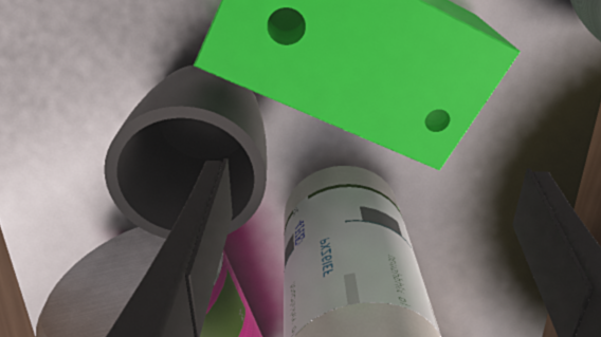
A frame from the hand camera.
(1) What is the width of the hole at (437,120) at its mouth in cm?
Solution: 0.9
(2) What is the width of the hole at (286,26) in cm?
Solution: 1.2
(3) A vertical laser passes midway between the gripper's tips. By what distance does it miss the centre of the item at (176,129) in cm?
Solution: 6.0
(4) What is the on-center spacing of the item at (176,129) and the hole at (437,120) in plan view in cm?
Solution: 8.5
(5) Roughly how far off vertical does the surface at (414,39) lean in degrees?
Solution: 90
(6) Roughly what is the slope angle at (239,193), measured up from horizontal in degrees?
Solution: 88
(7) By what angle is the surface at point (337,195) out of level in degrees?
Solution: 90
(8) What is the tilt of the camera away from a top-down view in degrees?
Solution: 31
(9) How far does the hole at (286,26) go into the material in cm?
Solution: 1.6
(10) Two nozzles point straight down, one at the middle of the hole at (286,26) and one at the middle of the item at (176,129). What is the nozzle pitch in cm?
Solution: 6.0
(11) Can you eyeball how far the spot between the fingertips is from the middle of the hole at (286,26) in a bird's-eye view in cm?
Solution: 2.9
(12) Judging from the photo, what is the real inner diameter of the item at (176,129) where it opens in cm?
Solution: 4.5
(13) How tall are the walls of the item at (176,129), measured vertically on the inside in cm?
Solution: 4.5
